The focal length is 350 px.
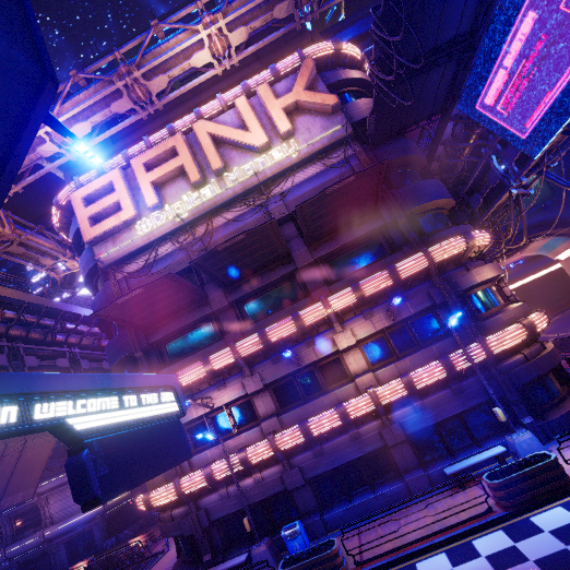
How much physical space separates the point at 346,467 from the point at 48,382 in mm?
15385

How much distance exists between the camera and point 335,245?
18286mm

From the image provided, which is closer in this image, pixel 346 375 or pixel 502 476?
pixel 502 476

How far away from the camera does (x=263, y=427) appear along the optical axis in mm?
16442

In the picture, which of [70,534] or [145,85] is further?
[70,534]

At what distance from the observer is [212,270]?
16.4m

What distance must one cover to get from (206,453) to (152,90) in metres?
19.5

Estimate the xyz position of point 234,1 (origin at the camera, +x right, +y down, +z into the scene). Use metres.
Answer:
(-2.58, -14.06, 18.14)

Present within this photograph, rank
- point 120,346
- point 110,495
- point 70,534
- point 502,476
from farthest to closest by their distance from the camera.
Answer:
1. point 70,534
2. point 120,346
3. point 502,476
4. point 110,495

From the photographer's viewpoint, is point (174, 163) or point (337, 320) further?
point (174, 163)

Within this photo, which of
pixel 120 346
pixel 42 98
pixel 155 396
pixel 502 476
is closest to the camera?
pixel 42 98

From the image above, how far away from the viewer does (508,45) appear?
13682 mm

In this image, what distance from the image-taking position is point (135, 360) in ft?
62.1

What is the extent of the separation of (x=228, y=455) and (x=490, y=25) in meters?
20.7

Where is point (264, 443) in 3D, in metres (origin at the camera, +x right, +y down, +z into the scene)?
(-0.94, 7.30, 15.59)

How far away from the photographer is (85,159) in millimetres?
24928

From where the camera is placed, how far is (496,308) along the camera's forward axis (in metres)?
17.1

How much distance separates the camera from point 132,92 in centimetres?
1955

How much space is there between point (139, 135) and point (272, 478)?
22944 millimetres

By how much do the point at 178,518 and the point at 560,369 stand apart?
792 inches

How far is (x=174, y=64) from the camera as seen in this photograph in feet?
63.8

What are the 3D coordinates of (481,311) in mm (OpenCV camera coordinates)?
(9395, 1339, 17146)

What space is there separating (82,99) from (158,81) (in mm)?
4114
